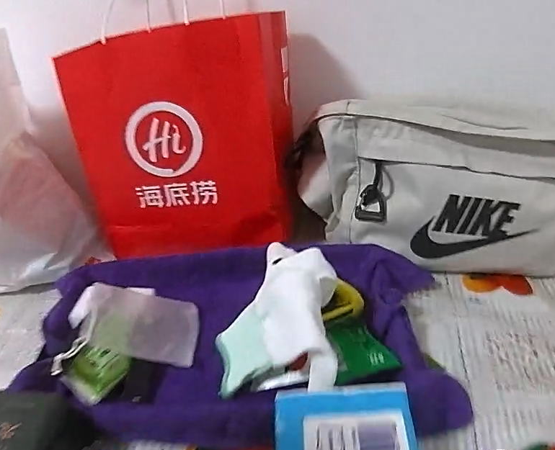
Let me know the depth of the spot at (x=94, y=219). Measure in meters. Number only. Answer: 0.549
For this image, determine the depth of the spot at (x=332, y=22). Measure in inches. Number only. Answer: 19.5
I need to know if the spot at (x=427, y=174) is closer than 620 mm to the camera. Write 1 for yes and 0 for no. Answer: 1
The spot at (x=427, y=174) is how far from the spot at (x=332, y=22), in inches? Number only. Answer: 8.8
